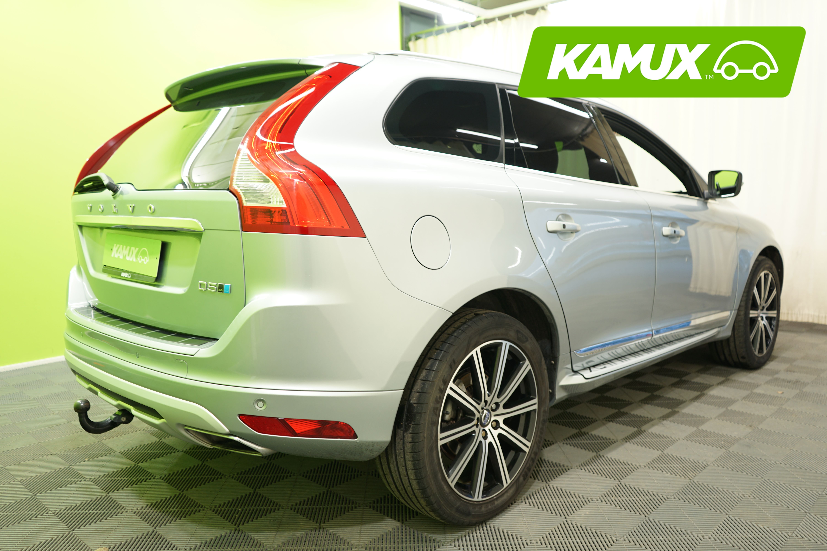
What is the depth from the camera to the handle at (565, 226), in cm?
240.7
